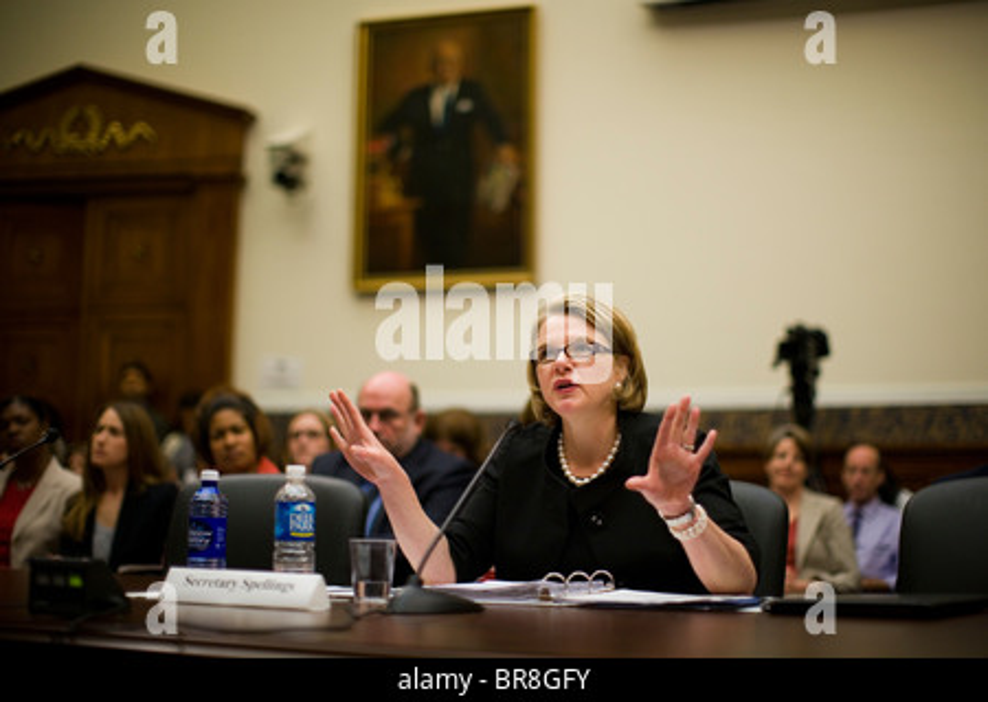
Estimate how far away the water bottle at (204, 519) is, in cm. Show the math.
Edges: (209, 469), (205, 567)
Real span across the view: about 21.7 cm
Span in the image = sqrt((209 - 205)^2 + (567 - 469)^2) = 98 px
Focal length: about 1120 px
Depth = focal length * real span / span in the image = 1120 * 21.7 / 98 = 248.0 cm
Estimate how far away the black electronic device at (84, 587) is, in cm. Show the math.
Edges: (27, 587), (123, 588)
Real span across the view: about 14.5 cm
Span in the image = sqrt((123 - 27)^2 + (588 - 587)^2) = 96 px
Depth = focal length * real span / span in the image = 1120 * 14.5 / 96 = 169.2 cm
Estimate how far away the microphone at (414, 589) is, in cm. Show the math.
Edges: (517, 422), (387, 613)
Real span across the view: about 37.3 cm
Span in the image = sqrt((517 - 387)^2 + (613 - 422)^2) = 231 px
Depth = focal length * real span / span in the image = 1120 * 37.3 / 231 = 180.8 cm
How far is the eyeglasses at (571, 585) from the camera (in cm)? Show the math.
Edges: (537, 587), (615, 582)
Real span across the view: about 15.5 cm
Span in the image = sqrt((615 - 537)^2 + (587 - 582)^2) = 78 px
Depth = focal length * real span / span in the image = 1120 * 15.5 / 78 = 222.6 cm
